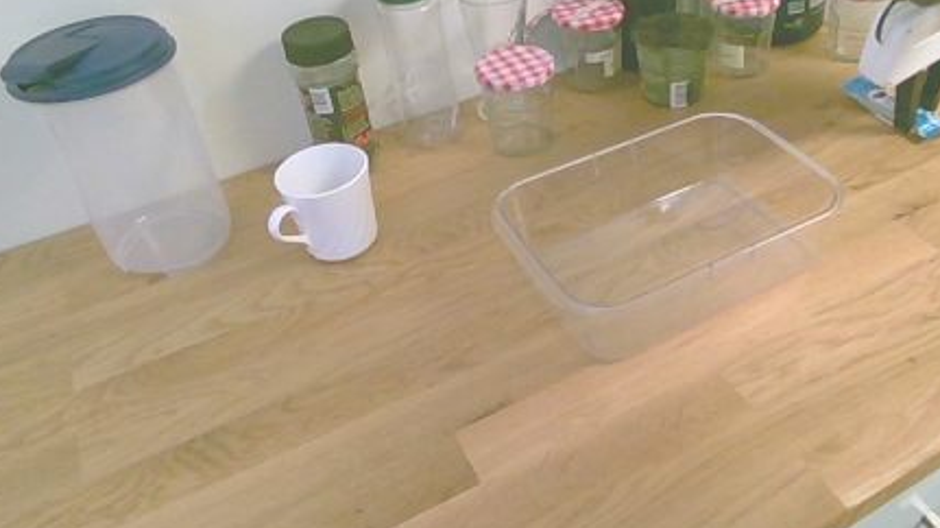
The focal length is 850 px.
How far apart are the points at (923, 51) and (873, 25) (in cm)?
6.3
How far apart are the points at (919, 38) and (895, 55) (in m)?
0.035
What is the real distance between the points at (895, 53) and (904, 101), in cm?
12.3
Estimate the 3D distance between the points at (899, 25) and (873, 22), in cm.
2.5
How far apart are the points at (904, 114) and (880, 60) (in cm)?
13.4
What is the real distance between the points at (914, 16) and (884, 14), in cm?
3.1
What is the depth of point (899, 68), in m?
0.790
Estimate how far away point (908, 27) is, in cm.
75.8
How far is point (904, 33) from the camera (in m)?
0.759
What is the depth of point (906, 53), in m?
0.781
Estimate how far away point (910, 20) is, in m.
0.756
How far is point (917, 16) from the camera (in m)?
0.759
